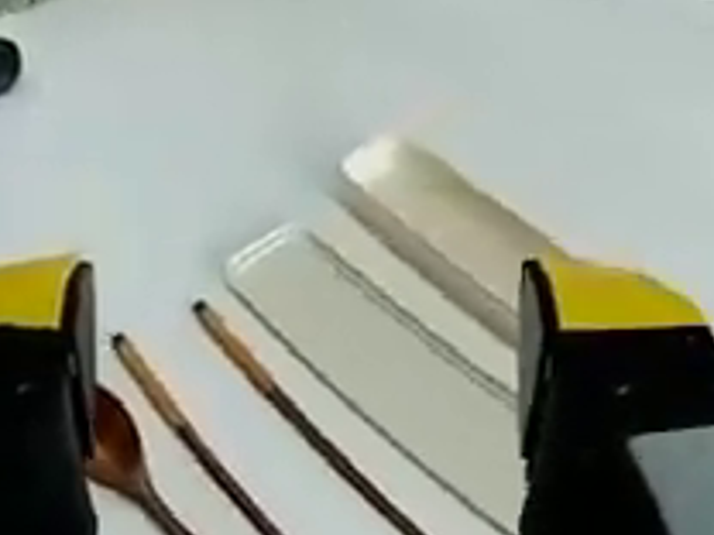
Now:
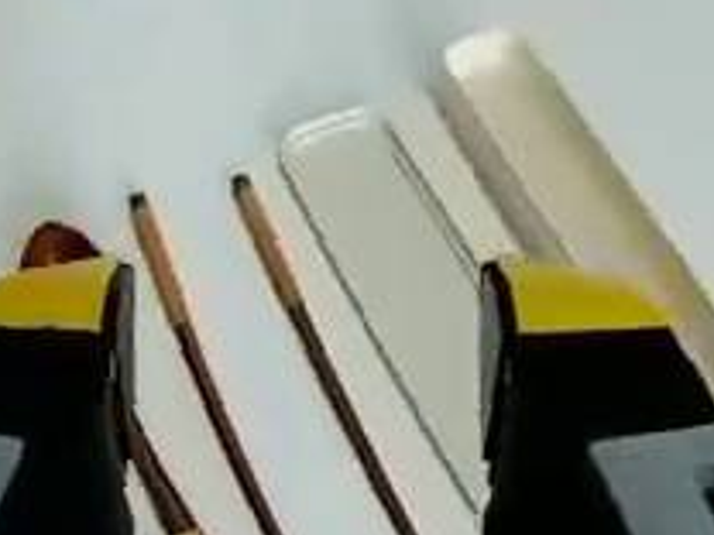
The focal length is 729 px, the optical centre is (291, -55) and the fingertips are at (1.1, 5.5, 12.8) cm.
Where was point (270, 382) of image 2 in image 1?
[275, 461]
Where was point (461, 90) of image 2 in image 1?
[367, 194]
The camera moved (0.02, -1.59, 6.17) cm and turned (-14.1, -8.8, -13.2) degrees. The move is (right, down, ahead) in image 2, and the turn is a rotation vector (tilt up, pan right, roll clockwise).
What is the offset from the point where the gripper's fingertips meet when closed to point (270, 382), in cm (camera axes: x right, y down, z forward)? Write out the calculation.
Match in image 1: (275, 461)
Lens distortion: too large to triangulate
Depth by eye ≈ 23.7 cm
Right of the camera ≈ -0.8 cm
Down from the camera ≈ 16.4 cm
From the fingertips = (right, down, depth) - fingertips = (-0.8, 16.4, 23.7) - (1.1, 5.5, 12.8) = (-1.9, 10.9, 10.9) cm
If I closed now, would that point be between the fingertips? no
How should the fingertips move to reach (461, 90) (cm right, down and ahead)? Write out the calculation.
Match in image 1: (367, 194)
Lens distortion: too large to triangulate
Depth by eye ≈ 33.1 cm
Right of the camera ≈ 8.0 cm
Down from the camera ≈ 6.8 cm
From the fingertips = (right, down, depth) - fingertips = (8.0, 6.8, 33.1) - (1.1, 5.5, 12.8) = (6.9, 1.3, 20.3) cm
If I closed now, would that point be between the fingertips? no
